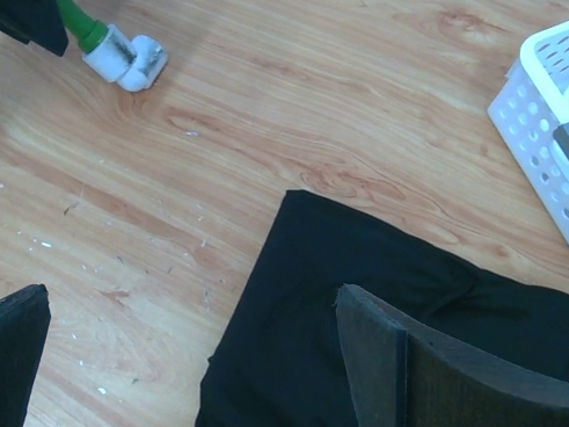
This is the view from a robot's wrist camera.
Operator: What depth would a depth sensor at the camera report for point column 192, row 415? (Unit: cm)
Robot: 34.7 centimetres.
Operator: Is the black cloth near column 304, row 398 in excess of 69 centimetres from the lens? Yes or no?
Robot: No.
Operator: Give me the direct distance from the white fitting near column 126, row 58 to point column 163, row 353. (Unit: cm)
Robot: 24.0 centimetres.
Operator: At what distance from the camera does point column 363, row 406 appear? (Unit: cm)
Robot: 12.8 centimetres.
